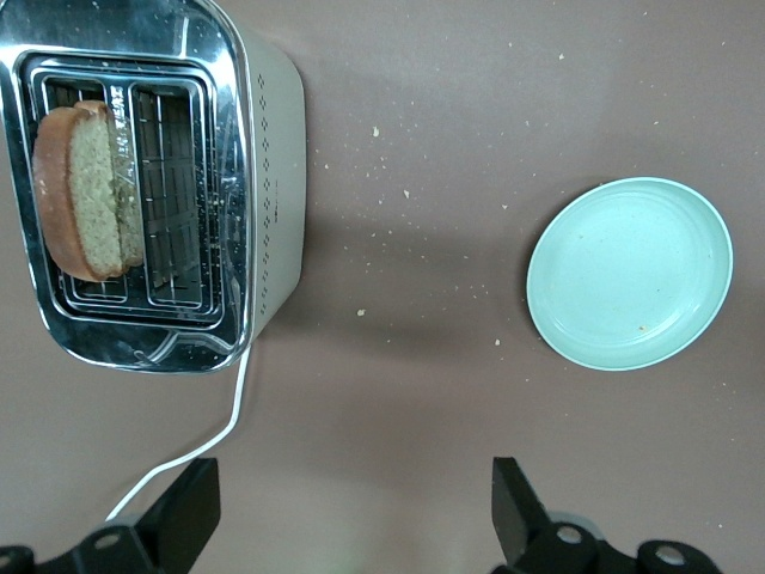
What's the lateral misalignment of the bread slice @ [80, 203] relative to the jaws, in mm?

Left: 159 mm.

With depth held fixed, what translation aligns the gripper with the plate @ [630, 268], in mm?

Right: 258 mm; up: 59 mm.

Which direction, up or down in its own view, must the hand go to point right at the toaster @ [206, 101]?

Up.

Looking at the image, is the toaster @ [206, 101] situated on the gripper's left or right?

Left.

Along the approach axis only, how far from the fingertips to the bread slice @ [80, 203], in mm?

98 mm.

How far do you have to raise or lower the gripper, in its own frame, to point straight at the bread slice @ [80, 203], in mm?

Up: 103 mm.

